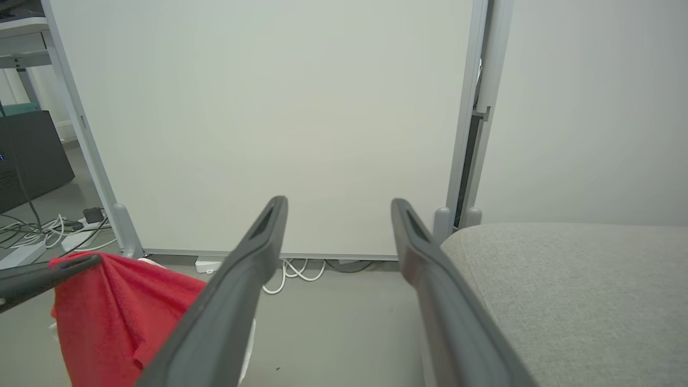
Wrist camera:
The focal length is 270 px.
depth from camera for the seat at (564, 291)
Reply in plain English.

Roughly 273 millimeters from the viewpoint.

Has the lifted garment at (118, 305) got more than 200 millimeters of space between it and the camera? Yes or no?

yes

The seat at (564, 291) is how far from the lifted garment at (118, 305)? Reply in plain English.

Best guess: 457 millimeters.

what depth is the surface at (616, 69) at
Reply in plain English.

I'd say 515 millimeters.

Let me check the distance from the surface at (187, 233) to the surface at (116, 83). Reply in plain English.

The distance is about 440 millimeters.

